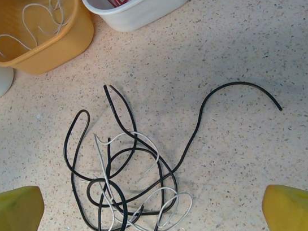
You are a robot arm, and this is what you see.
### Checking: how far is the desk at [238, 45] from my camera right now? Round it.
28 cm

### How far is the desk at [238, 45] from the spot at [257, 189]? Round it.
18 cm

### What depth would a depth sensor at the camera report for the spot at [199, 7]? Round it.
31 cm

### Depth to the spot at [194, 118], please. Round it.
28 cm

